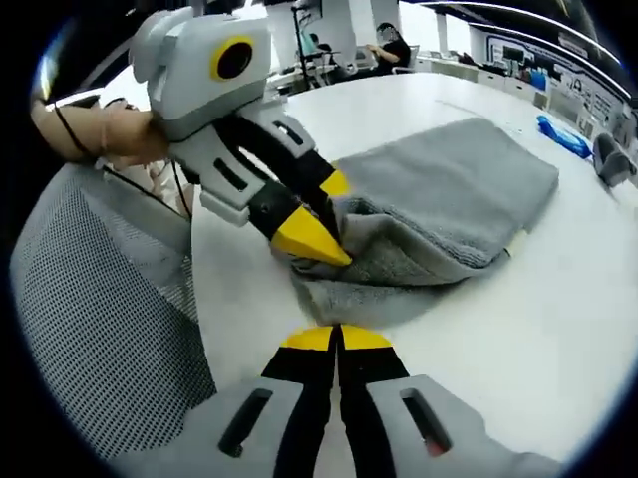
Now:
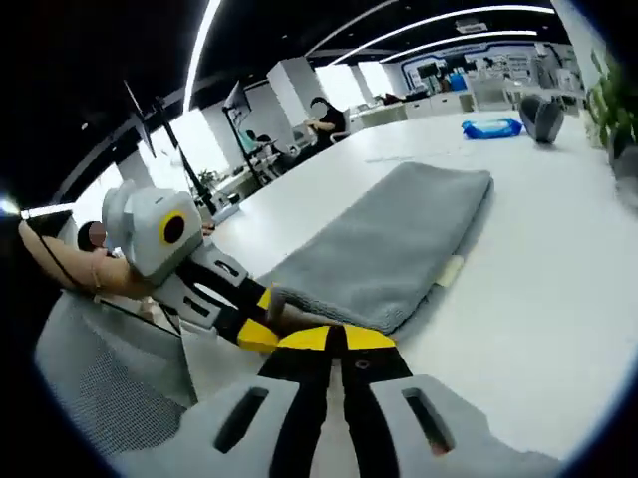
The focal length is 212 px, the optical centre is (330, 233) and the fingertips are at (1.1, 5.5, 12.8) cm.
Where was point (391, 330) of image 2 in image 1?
[460, 277]
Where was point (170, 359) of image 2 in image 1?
[173, 247]
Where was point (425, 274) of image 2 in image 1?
[500, 232]
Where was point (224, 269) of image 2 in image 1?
[284, 133]
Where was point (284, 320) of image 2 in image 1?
[346, 227]
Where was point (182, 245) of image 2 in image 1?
[236, 90]
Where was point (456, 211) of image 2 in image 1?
[527, 188]
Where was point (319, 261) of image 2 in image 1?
[383, 174]
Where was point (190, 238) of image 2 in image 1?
[249, 85]
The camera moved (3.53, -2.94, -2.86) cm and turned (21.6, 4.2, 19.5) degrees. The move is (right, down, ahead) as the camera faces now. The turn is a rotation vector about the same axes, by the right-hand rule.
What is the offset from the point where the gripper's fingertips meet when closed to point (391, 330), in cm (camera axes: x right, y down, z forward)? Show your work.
In image 1: (460, 277)
Lens distortion: too large to triangulate
Depth by eye: about 14.5 cm
Right of the camera: about 4.7 cm
Down from the camera: about 7.5 cm
Offset = (right, down, depth) - fingertips = (4.7, 7.5, 14.5) - (1.1, 5.5, 12.8) = (3.6, 2.0, 1.7) cm
Is that point where the fingertips would close? no
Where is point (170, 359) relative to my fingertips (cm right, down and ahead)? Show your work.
In image 1: (173, 247)
Lens distortion: too large to triangulate
Depth by eye: about 18.7 cm
Right of the camera: about -21.9 cm
Down from the camera: about 17.5 cm
Offset = (right, down, depth) - fingertips = (-21.9, 17.5, 18.7) - (1.1, 5.5, 12.8) = (-23.0, 12.0, 5.9) cm
Is that point where the fingertips would close? no
